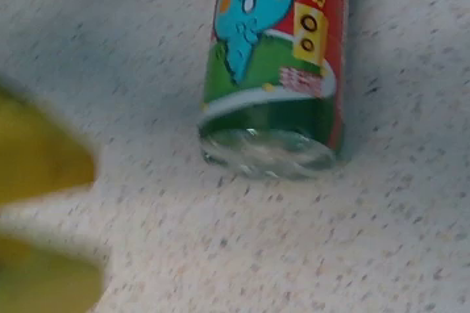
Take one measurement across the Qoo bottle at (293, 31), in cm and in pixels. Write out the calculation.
True size ≈ 5.6 cm
Edges: (213, 27), (346, 35)
Apparent size = √((346 - 213)² + (35 - 27)²) = 133 px
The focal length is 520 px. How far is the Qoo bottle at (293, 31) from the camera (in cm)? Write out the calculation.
Depth = focal length · true size / apparent size = 520 · 5.6 / 133 = 21.9 cm
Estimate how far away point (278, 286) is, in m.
0.235
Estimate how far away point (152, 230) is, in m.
0.273
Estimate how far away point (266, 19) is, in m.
0.203
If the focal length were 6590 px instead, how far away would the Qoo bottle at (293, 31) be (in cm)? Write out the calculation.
Depth = focal length · true size / apparent size = 6590 · 5.6 / 133 = 277.5 cm
